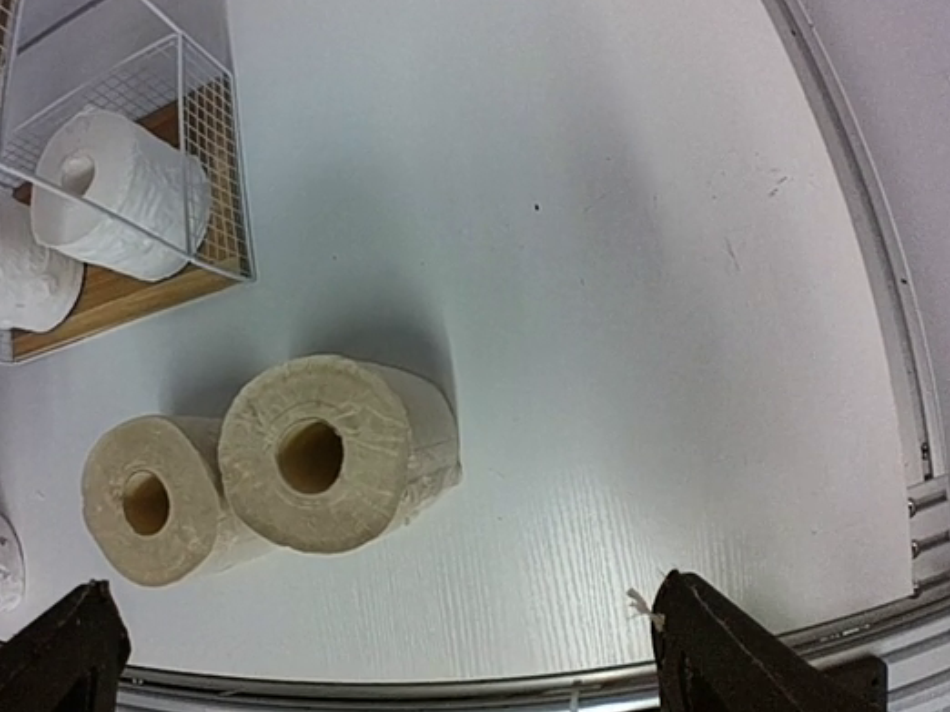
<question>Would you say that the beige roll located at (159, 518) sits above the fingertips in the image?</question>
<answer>Yes.</answer>
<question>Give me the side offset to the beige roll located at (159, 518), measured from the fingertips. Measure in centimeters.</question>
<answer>Roughly 14.3 cm to the left.</answer>
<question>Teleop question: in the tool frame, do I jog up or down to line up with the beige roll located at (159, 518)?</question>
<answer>It's down.</answer>
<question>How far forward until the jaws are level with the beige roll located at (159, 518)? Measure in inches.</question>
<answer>8.3 in.</answer>
